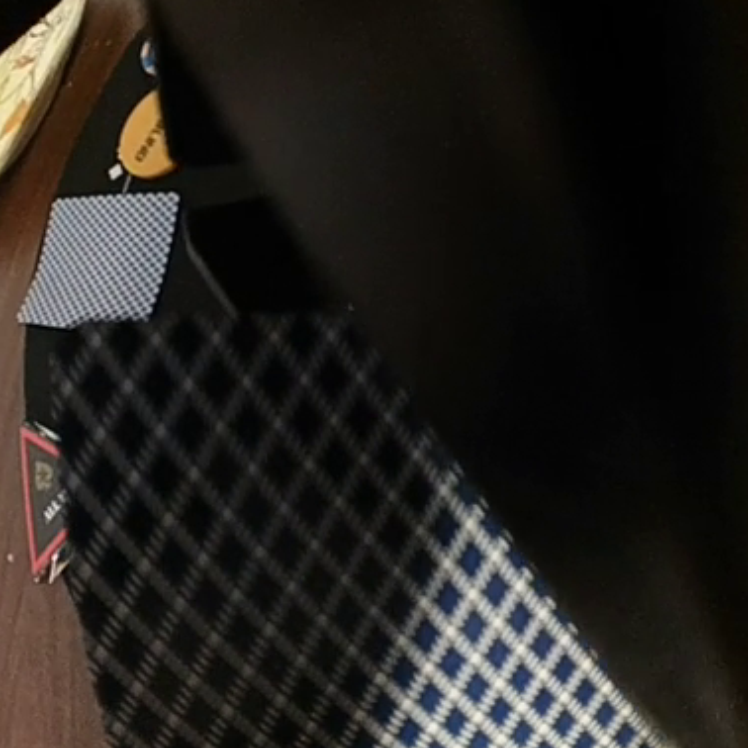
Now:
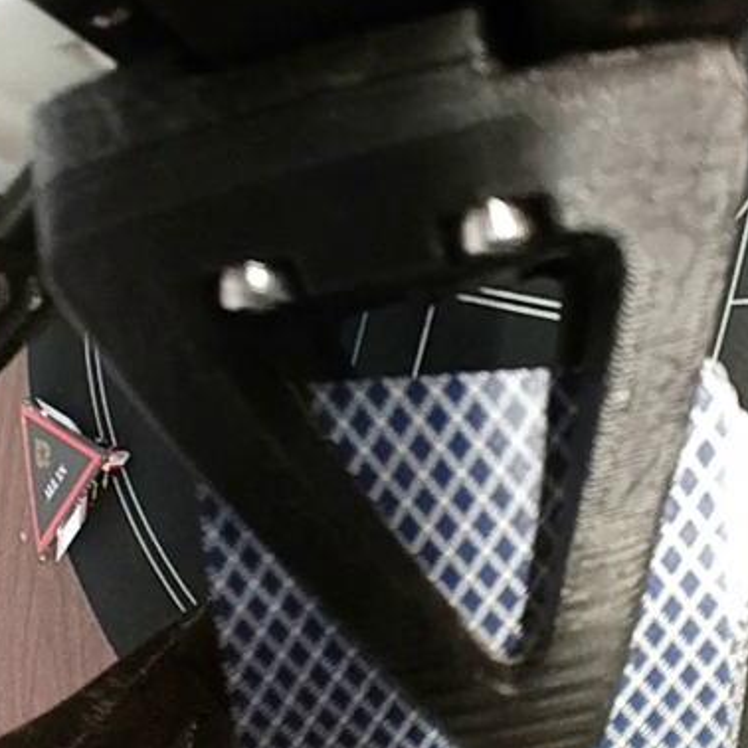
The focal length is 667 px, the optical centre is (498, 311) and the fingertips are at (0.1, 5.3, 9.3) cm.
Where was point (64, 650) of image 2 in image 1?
[51, 671]
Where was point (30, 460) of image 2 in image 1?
[29, 481]
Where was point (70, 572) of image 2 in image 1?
[63, 594]
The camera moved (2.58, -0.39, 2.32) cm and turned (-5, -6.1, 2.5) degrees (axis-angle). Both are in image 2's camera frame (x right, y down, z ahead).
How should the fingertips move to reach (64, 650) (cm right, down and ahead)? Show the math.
Same point in image 1: (51, 671)
Lens distortion: significant, but it mostly cancels in the depth
With the camera's turn undone = (51, 671) rotated by (5, 6.1, -2.5) degrees = (176, 596)
Disparity in x = 176 − 64 = 112 px
Pixels from centre = 176 − 498 = -322 px
Depth = (focal length × move right − pixels from centre × move ahead) ÷ disparity = (667 × 2.58 − (-322) × 2.32) ÷ 112 = (1720.86 − (-747.04)) ÷ 112 = 2467.9 ÷ 112 = 22.0 cm
Right of the camera ≈ -18.7 cm
Down from the camera ≈ 14.5 cm
Offset = (right, down, depth) − fingertips = (-18.7, 14.5, 22.0) − (0.1, 5.3, 9.3) = (-18.8, 9.2, 12.7) cm
Between the fingers? no
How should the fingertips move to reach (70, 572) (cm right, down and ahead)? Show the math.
Same point in image 1: (63, 594)
Lens distortion: significant, but it mostly cancels in the depth
With the camera's turn undone = (63, 594) rotated by (5, 6.1, -2.5) degrees = (180, 529)
Disparity in x = 180 − 70 = 110 px
Pixels from centre = 180 − 498 = -318 px
Depth = (focal length × move right − pixels from centre × move ahead) ÷ disparity = (667 × 2.58 − (-318) × 2.32) ÷ 110 = (1720.86 − (-737.76)) ÷ 110 = 2458.62 ÷ 110 = 22.4 cm
Right of the camera ≈ -17.9 cm
Down from the camera ≈ 10.9 cm
Offset = (right, down, depth) − fingertips = (-17.9, 10.9, 22.4) − (0.1, 5.3, 9.3) = (-18.0, 5.6, 13.1) cm
Between the fingers? no
